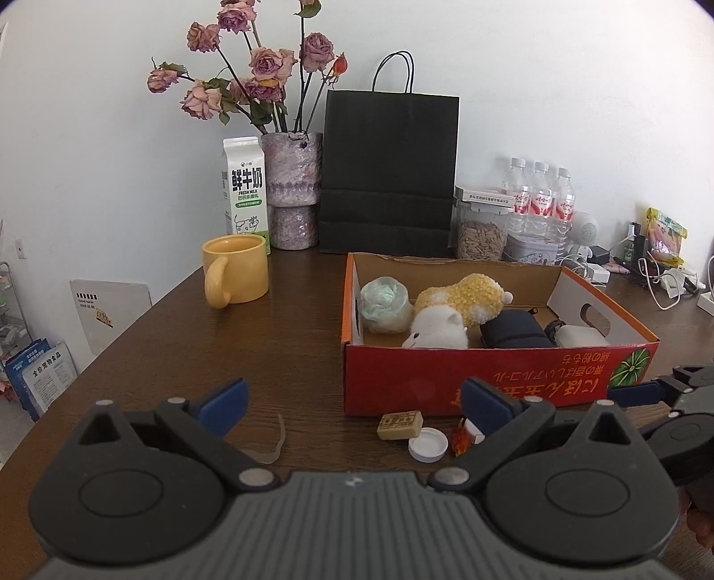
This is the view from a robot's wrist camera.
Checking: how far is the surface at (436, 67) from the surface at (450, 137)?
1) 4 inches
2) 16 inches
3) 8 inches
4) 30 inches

3)

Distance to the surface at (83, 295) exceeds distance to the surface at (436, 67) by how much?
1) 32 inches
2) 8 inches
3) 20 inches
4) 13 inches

4)

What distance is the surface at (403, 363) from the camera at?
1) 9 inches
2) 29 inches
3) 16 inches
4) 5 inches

1)

